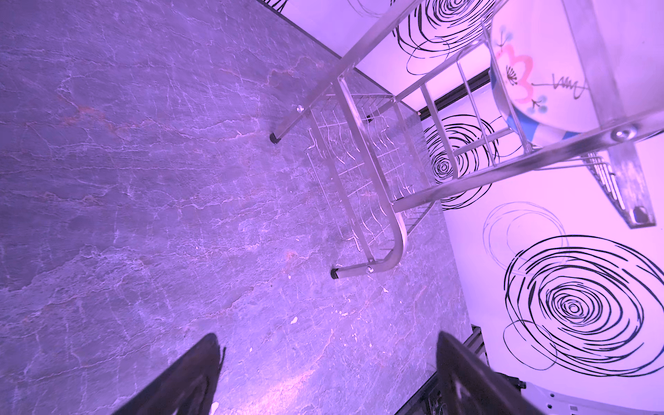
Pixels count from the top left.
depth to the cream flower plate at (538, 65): 9.3 inches
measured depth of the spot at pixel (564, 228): 24.4 inches
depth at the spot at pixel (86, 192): 8.2 inches
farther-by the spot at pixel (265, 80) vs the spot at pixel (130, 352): 7.3 inches
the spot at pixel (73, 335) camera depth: 7.2 inches
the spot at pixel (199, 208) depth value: 10.6 inches
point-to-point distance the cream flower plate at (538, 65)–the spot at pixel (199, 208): 15.3 inches
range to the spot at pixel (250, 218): 12.2 inches
